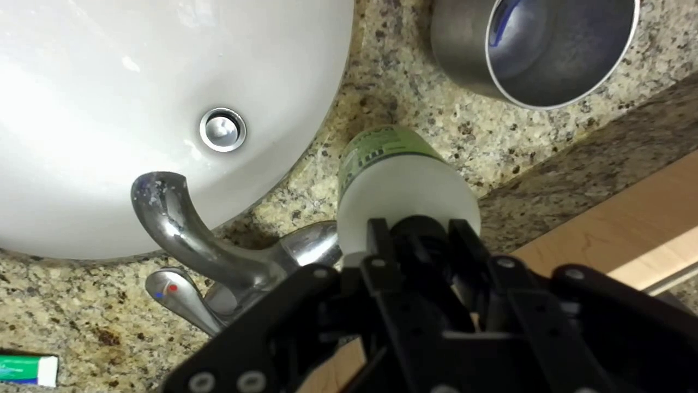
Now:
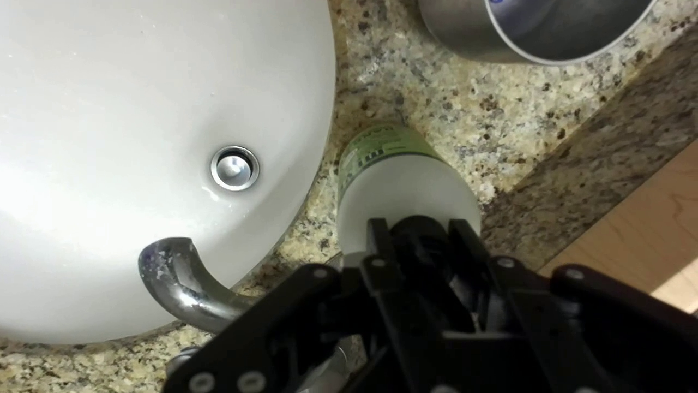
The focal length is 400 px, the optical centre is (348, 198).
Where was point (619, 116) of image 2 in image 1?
[563, 166]
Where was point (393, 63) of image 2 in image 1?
[396, 72]
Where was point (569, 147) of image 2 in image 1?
[519, 182]
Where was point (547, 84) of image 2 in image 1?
[515, 125]
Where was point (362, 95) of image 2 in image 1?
[364, 93]
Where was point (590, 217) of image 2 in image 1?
[522, 239]
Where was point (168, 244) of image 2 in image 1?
[165, 176]
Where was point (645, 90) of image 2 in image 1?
[588, 150]
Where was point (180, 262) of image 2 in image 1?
[171, 195]
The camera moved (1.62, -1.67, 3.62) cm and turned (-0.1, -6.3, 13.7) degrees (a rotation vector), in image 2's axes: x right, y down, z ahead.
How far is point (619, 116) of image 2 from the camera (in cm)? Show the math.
Match in image 1: (563, 166)
Lens distortion: small
Without the rotation = (563, 166) rotated by (0.1, 6.3, -13.7) degrees = (608, 104)
Disparity in y = 104 − 116 = -12 px
Pixels from centre = 104 − 198 = -94 px
Depth = (focal length × move down − pixels from centre × move ahead) ÷ disparity = (400 × (-1.67) − (-94) × 3.62) ÷ (-12) = (-668 − (-340.28)) ÷ (-12) = -327.72 ÷ (-12) = 27.3 cm
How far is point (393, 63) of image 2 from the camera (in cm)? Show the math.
Match in image 1: (396, 72)
Lens distortion: small
Without the rotation = (396, 72) rotated by (0.1, 6.3, -13.7) degrees = (409, 56)
Disparity in x = 409 − 393 = 16 px
Pixels from centre = 409 − 348 = 61 px
Depth = (focal length × move right − pixels from centre × move ahead) ÷ disparity = (400 × 1.62 − 61 × 3.62) ÷ 16 = (648 − 220.82) ÷ 16 = 427.18 ÷ 16 = 26.7 cm
